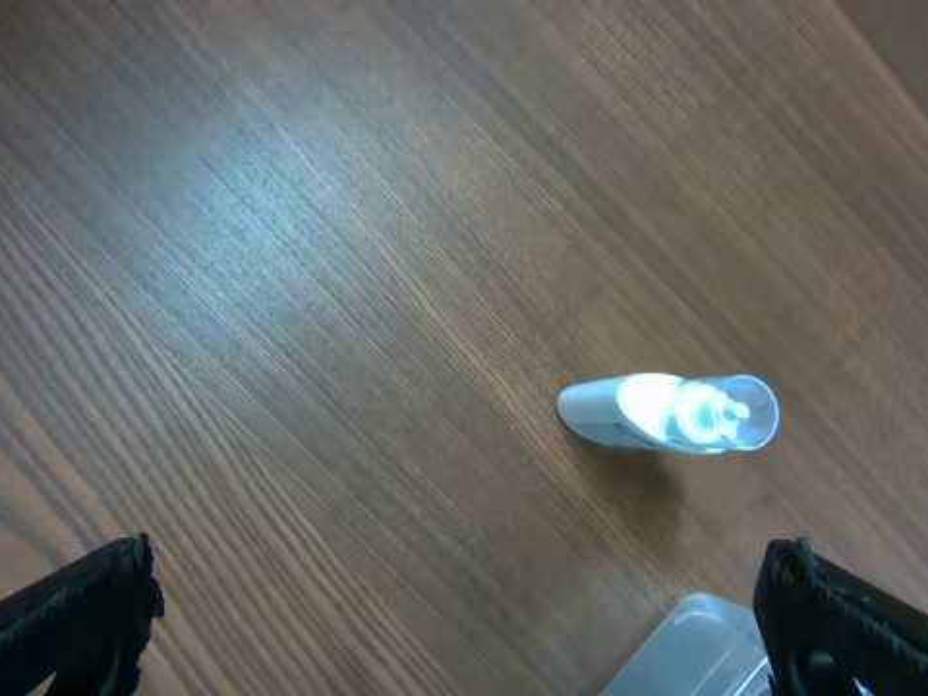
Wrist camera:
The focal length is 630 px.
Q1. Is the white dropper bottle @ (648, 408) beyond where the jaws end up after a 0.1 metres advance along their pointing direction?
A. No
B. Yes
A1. B. Yes

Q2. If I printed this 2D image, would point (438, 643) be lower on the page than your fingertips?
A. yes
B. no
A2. A. yes

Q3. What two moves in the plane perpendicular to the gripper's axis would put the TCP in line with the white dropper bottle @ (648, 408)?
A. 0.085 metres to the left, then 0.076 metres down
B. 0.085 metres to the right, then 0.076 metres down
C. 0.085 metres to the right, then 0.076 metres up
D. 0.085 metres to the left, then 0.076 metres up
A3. B. 0.085 metres to the right, then 0.076 metres down

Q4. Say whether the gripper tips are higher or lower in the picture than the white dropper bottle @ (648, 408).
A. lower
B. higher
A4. A. lower

